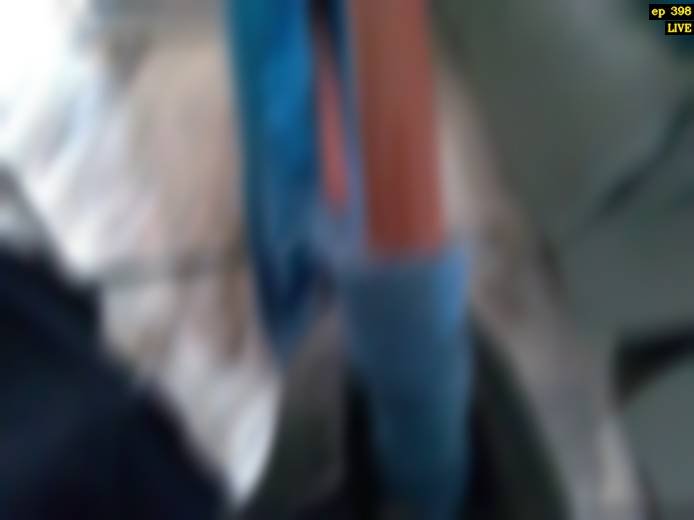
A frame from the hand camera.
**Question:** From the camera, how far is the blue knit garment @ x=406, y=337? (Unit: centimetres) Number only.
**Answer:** 5.7

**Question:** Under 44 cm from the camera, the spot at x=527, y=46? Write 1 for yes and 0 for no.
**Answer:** 0

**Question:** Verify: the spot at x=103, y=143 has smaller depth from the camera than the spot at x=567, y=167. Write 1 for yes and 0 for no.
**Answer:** 0

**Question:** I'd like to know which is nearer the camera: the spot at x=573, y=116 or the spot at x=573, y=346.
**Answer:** spot at x=573, y=116

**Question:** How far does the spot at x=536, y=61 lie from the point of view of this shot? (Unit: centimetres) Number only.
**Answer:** 62.0

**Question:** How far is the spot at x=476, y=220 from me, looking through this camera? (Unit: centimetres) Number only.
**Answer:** 83.9

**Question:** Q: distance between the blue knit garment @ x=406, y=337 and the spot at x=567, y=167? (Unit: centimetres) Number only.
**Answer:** 64.6

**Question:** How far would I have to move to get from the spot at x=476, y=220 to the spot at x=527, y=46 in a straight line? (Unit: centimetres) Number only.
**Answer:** 31.5

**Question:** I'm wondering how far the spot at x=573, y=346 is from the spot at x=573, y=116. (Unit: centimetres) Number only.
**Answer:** 38.5

